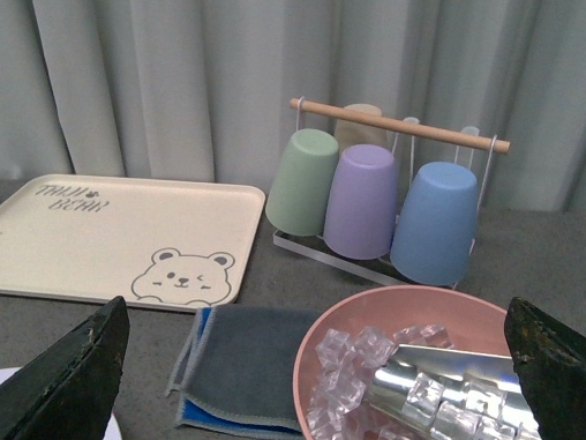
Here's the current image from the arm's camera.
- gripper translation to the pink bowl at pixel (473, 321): Right by 156 mm, down by 197 mm, forward by 199 mm.
